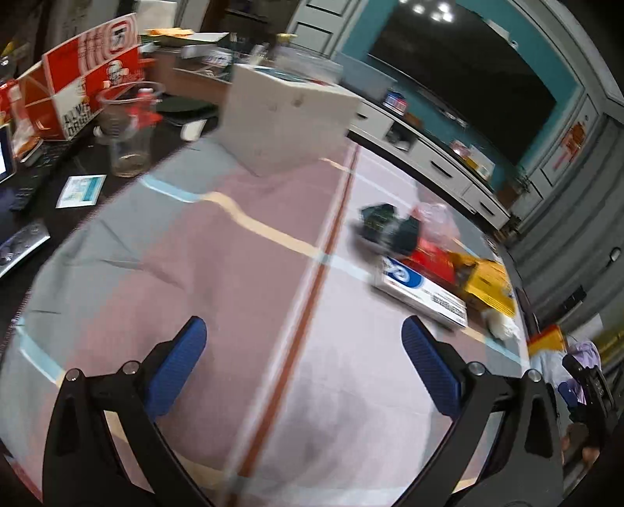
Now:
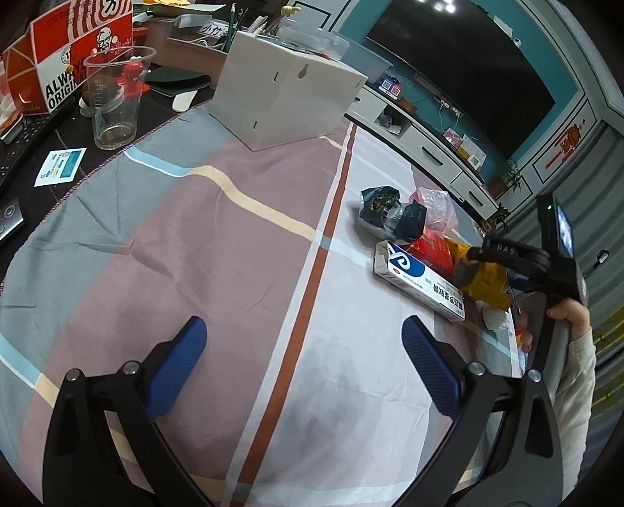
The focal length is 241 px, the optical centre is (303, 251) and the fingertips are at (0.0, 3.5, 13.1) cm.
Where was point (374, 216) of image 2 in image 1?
[371, 233]
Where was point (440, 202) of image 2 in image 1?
[439, 215]
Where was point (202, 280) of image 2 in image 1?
[210, 292]
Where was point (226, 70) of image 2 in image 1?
[229, 101]
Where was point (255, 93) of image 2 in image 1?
[256, 123]
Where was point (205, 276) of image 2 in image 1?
[213, 289]
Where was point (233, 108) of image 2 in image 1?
[237, 137]
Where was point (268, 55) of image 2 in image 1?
[265, 87]
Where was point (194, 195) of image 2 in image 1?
[203, 218]
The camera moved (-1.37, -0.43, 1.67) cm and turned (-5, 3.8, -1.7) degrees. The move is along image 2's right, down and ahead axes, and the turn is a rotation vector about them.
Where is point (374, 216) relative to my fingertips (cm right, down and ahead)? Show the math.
In image 1: (371, 233)
Lens distortion: small
Without the rotation = (371, 233) rotated by (5, -3.8, 1.7) degrees = (355, 214)
Shift in x = 355 − 374 = -19 px
Pixels from centre = 355 − 303 = 52 px
Depth = (focal length × move right − pixels from centre × move ahead) ÷ shift = (241 × (-1.37) − 52 × 1.67) ÷ (-19) = (-330.17 − 86.84) ÷ (-19) = -417.01 ÷ (-19) = 21.9 cm
Right of the camera ≈ 6.8 cm
Down from the camera ≈ -3.3 cm
From the fingertips = (right, down, depth) − fingertips = (6.8, -3.3, 21.9) − (0.0, 3.5, 13.1) = (6.8, -6.8, 8.8) cm
If I closed now, would that point be between the fingertips? no
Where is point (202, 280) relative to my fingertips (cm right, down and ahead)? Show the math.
In image 1: (210, 292)
Lens distortion: too large to triangulate
Depth ≈ 14.2 cm
Right of the camera ≈ -6.4 cm
Down from the camera ≈ 1.8 cm
From the fingertips = (right, down, depth) − fingertips = (-6.4, 1.8, 14.2) − (0.0, 3.5, 13.1) = (-6.4, -1.7, 1.1) cm
If I closed now, would that point be between the fingertips? no
